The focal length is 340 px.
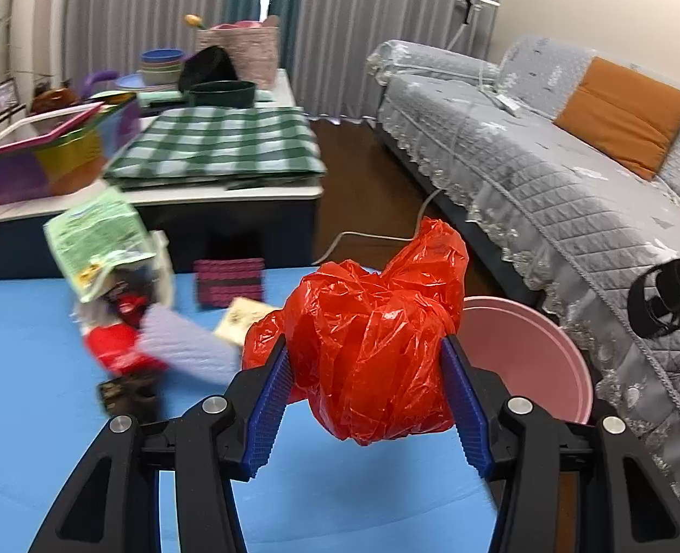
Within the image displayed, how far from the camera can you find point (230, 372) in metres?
0.259

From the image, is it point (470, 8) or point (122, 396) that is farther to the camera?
point (470, 8)

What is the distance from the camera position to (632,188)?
587mm

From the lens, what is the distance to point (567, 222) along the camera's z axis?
0.562 meters

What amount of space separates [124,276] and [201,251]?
0.104 m

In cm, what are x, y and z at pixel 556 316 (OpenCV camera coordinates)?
(46.6, 9.4, 61.2)

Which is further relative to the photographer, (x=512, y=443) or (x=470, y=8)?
(x=470, y=8)

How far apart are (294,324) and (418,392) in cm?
4.5

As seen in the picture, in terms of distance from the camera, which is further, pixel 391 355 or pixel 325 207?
pixel 325 207

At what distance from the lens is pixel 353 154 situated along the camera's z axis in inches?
62.40

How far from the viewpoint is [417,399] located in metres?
0.100

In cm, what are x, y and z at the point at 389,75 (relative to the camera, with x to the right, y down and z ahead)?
(22.6, -97.9, 141.4)

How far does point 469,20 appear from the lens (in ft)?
5.029

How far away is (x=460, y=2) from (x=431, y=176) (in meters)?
1.559

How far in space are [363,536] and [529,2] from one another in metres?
2.406

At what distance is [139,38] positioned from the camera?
1382 millimetres

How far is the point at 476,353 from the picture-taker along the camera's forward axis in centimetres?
49.3
